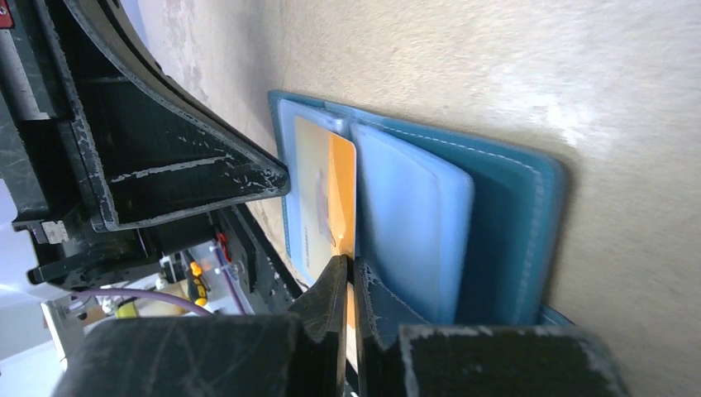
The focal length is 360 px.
If I'm looking through this camera, how far away is the card holder near x=517, y=175 (centimetres)? Reply in plain English. -> The card holder near x=517, y=175 lies at roughly 8.6 centimetres from the camera.
